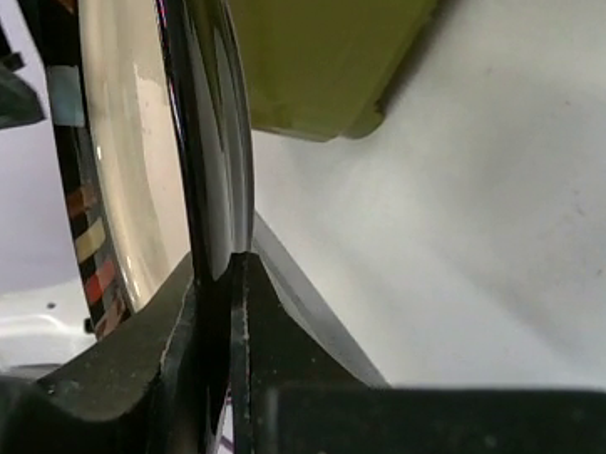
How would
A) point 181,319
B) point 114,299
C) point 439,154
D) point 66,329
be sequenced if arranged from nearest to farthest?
point 181,319 < point 114,299 < point 439,154 < point 66,329

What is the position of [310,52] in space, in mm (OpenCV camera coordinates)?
(4, -109, 406)

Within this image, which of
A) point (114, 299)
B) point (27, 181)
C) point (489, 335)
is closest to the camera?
point (114, 299)

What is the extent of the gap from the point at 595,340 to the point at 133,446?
294 mm

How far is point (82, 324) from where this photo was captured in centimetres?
52.9

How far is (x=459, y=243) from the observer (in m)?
0.396

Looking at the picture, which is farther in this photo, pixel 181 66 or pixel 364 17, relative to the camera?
pixel 364 17

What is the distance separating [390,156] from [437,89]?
6.1 centimetres

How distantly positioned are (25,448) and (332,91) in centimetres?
41.7

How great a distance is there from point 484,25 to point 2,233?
655 mm

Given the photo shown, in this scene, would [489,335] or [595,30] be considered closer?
[595,30]

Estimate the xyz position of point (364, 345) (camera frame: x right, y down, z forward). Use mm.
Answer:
(41, 82, 464)

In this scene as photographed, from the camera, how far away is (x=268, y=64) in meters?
0.402

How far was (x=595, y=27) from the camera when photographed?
1.095 feet

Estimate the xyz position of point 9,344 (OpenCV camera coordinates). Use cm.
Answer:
(-23.8, 9.5, 51.8)

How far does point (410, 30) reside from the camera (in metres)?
0.427

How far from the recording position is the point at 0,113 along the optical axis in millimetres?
246

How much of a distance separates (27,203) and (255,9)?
556mm

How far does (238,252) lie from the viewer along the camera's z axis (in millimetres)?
136

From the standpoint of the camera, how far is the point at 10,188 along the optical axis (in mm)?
793

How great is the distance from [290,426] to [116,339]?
63mm

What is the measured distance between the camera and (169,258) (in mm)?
226

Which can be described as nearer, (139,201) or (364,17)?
(139,201)
